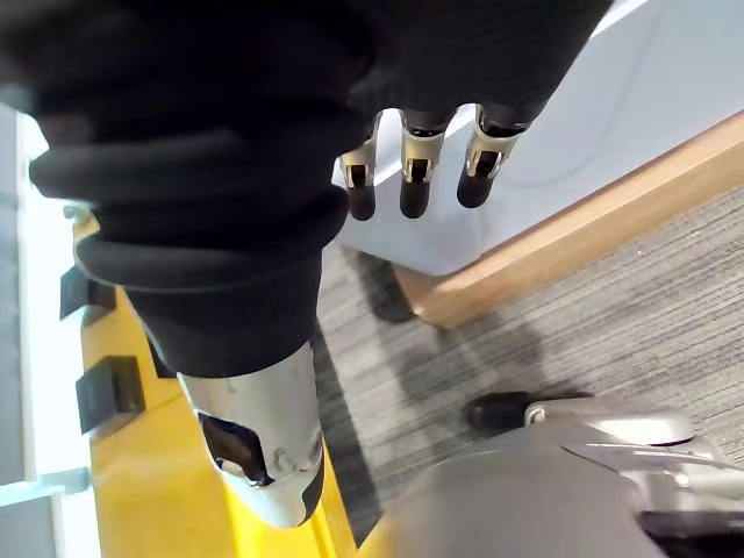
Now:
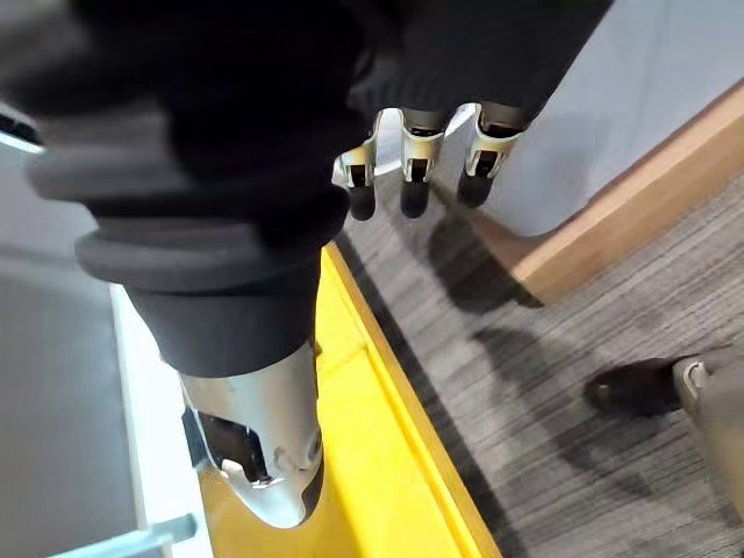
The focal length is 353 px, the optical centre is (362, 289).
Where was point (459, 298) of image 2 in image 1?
[377, 304]
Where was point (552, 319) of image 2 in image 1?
[451, 340]
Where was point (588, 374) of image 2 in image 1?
[470, 395]
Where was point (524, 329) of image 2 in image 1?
[425, 346]
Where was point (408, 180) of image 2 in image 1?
on the gripper
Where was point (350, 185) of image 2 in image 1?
on the gripper
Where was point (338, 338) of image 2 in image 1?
hidden
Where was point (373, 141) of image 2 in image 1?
on the gripper
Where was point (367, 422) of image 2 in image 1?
hidden
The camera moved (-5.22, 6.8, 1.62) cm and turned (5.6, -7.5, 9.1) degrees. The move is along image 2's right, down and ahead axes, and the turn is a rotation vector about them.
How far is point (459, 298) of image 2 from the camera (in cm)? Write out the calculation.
Match in image 1: (377, 304)
Lens distortion: small
Corrected for the turn = (377, 304) rotated by (-5.6, 7.5, -9.1) degrees = (429, 333)
Parallax in y = 333 − 298 = 35 px
Pixels from centre = 333 − 289 = 44 px
Depth = (focal length × move down − pixels from centre × move ahead) ÷ parallax = (353 × 6.8 − 44 × 1.62) ÷ 35 = (2400.4 − 71.28) ÷ 35 = 2329.12 ÷ 35 = 66.5 cm
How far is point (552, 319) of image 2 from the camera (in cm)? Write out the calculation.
Match in image 1: (451, 340)
Lens distortion: small
Corrected for the turn = (451, 340) rotated by (-5.6, 7.5, -9.1) degrees = (514, 359)
Parallax in y = 359 − 319 = 40 px
Pixels from centre = 359 − 289 = 70 px
Depth = (focal length × move down − pixels from centre × move ahead) ÷ parallax = (353 × 6.8 − 70 × 1.62) ÷ 40 = (2400.4 − 113.4) ÷ 40 = 2287 ÷ 40 = 57.2 cm
